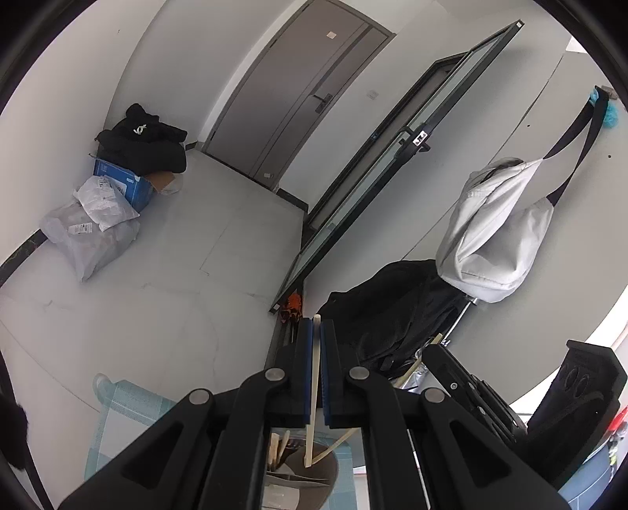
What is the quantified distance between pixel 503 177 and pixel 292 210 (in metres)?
2.028

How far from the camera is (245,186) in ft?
6.613

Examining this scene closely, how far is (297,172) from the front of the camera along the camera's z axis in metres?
2.169

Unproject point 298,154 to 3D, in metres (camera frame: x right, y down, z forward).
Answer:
(-0.138, -1.053, 2.068)

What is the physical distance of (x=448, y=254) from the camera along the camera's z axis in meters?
0.346

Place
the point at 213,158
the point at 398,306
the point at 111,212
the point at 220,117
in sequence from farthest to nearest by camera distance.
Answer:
the point at 213,158, the point at 220,117, the point at 111,212, the point at 398,306

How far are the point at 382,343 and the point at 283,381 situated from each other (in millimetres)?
374

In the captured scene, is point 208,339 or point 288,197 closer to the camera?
point 208,339

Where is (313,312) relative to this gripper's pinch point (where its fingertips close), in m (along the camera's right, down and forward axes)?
(-0.001, 0.166, 0.941)

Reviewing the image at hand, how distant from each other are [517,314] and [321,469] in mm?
404

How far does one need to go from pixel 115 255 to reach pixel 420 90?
2.241m

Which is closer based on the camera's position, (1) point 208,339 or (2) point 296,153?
(1) point 208,339

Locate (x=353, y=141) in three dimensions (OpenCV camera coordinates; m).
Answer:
(0.364, -1.155, 1.968)

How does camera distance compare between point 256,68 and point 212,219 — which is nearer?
point 212,219

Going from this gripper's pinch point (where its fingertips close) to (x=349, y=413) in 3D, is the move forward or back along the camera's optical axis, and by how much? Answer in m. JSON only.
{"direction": "back", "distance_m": 0.065}

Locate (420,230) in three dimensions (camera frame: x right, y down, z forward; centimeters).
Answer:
(32.9, -11.5, 69.2)

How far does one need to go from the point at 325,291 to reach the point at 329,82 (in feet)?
5.993

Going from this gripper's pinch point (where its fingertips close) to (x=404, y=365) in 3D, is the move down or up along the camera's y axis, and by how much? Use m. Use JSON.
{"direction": "down", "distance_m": 0.159}

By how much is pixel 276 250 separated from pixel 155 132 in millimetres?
1039

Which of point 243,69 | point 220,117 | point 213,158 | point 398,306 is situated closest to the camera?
point 398,306

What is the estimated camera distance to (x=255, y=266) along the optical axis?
4.310ft

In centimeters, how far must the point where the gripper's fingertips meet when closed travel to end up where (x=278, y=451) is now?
16.0

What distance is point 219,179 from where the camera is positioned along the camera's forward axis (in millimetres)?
1794

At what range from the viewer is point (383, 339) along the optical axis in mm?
409

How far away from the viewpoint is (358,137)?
194.2 cm

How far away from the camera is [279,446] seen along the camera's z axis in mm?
184

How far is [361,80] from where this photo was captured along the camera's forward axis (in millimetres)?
1628
